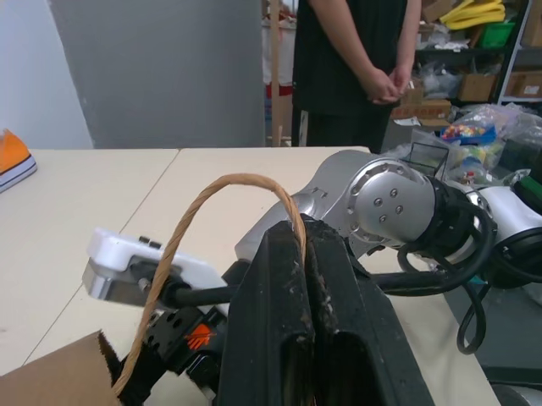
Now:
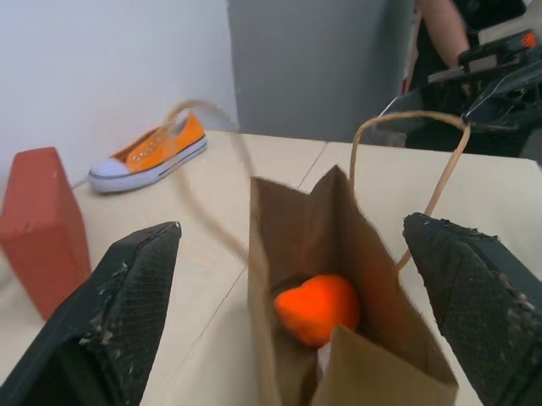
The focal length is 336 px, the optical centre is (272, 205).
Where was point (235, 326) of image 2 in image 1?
hidden
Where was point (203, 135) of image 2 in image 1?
[28, 157]
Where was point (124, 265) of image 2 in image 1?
on the gripper
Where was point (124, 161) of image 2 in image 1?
out of view
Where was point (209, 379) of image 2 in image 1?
out of view
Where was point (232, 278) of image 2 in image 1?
[44, 327]
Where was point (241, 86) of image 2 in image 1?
[87, 96]
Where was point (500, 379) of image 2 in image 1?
on the gripper
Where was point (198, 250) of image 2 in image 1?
[2, 300]
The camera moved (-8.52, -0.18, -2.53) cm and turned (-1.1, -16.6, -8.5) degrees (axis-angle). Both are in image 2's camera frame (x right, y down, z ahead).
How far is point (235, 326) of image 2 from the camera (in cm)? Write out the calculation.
Match in image 1: hidden, so can't triangulate
Depth by eye: about 33.6 cm
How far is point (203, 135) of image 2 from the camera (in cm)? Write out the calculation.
Match in image 1: (28, 157)
Lens distortion: too large to triangulate
Depth by eye: about 71.1 cm
